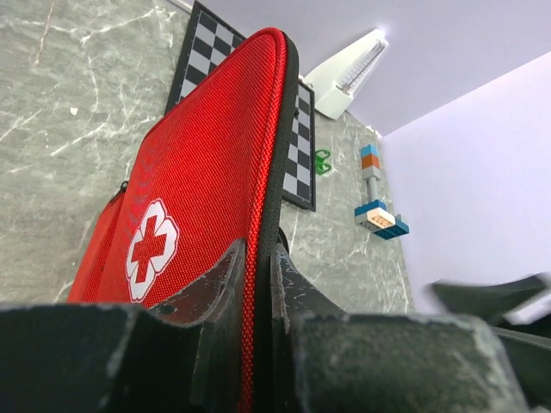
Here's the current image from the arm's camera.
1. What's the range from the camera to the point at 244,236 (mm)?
That's 138 mm.
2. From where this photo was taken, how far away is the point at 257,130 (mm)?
Depth: 154 mm.
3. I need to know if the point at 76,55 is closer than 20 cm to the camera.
No
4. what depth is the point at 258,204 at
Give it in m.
Looks like 0.136 m.
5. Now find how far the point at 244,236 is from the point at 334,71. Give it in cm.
Straight line: 71.6 cm.
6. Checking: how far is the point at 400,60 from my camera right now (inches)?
About 30.9 in from the camera.
